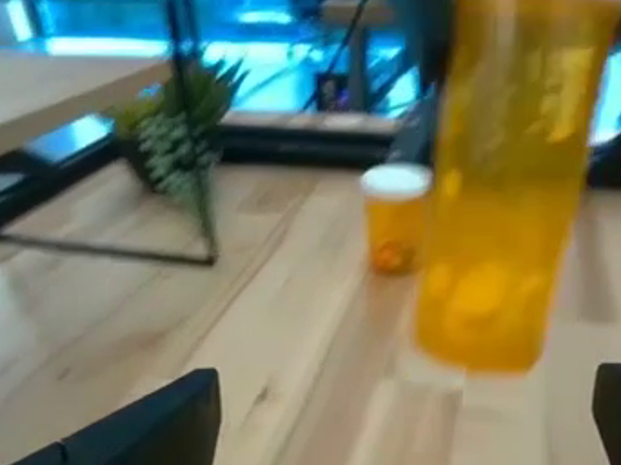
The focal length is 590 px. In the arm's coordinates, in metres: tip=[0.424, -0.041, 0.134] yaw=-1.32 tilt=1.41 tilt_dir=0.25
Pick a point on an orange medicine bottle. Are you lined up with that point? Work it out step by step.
Orange medicine bottle: at (511, 158)
Spot straight below the gripper: (407, 392)
Gap right in the image ≈ 0.013 m
Gap up in the image ≈ -0.003 m
Image right, in the arm's axes = (cos(yaw), sin(yaw)) = (cos(-1.32), sin(-1.32)) = (0.248, -0.969)
Image up, in the arm's axes = (-sin(yaw), cos(yaw)) = (0.969, 0.248)
Move = gap right × image right + gap up × image up = 0.013 × (0.248, -0.969) + (-0.003) × (0.969, 0.248) = (0.000, -0.013) m
New position = tip + move = (0.424, -0.041) + (0.000, -0.013) = (0.424, -0.054) m
Length of the move = √(0.000² + (-0.013)²) = 0.013 m
Lined up (within 0.02 m)? 0.013 < 0.02, so yes
